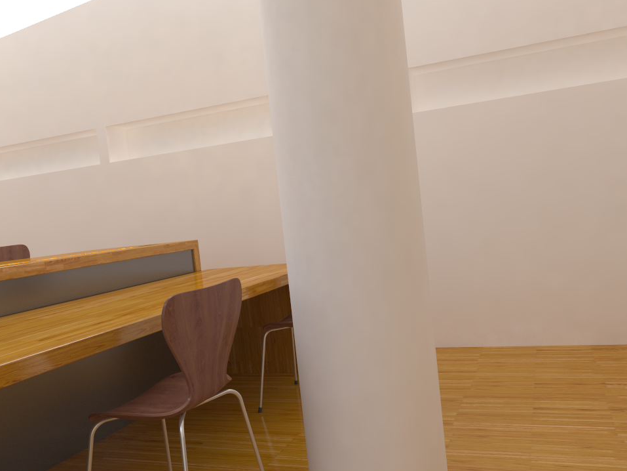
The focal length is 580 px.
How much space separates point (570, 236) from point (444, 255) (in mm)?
684

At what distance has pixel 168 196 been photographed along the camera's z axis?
13.3ft

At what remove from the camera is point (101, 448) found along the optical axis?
93.4 inches

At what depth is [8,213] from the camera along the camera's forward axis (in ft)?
15.1

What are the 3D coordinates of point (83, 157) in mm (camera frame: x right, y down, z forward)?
(-1796, -611, 4567)

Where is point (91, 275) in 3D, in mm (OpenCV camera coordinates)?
(-979, 175, 2577)

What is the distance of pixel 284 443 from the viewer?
2210 millimetres

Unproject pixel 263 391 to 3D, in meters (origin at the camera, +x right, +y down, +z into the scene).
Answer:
(-0.25, 0.78, 2.92)

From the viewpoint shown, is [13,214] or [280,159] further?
[13,214]

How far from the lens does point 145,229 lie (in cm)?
413

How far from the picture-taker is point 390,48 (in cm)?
161

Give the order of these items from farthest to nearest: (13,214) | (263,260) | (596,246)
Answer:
(13,214) > (263,260) > (596,246)

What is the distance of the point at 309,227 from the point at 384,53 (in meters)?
0.52

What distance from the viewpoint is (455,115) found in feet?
10.8

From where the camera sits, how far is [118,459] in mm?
2235

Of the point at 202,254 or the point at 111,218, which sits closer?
the point at 202,254

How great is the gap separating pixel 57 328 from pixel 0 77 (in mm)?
3628

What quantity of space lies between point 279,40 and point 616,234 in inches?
88.8

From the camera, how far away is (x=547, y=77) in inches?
130

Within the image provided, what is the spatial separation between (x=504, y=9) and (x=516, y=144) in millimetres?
733

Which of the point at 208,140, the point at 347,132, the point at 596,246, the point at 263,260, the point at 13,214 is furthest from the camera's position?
the point at 13,214

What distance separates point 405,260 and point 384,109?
42cm

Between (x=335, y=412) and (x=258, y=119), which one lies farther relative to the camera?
(x=258, y=119)
